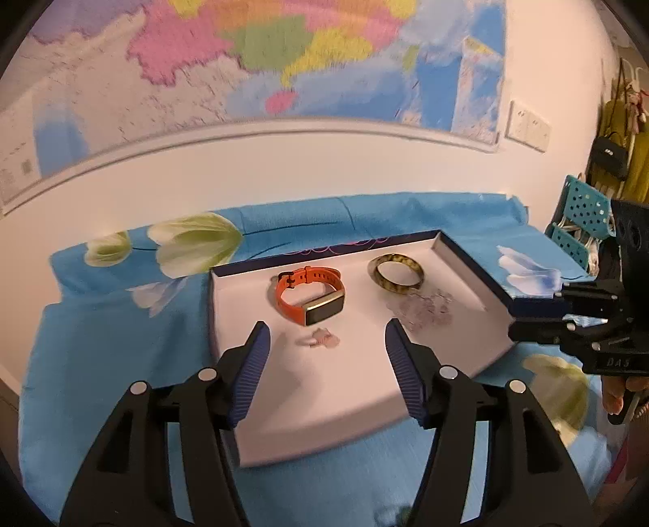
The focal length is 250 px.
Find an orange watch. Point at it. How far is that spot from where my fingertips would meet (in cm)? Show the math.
Where the fingertips would meet: at (326, 326), depth ≈ 13.1 cm
Orange watch: at (319, 310), depth ≈ 21.3 cm
Forward = object depth − fingertip depth = 21.3 − 13.1 = 8.2 cm
Right of the fingertips ≈ -0.6 cm
Down from the fingertips ≈ 0.8 cm
Straight-line distance = √(forward² + right² + down²) = √(8.2² + (-0.6)² + 0.8²) = 8.3 cm
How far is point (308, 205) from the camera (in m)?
0.32
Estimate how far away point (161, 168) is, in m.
0.23
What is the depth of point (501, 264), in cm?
31.6
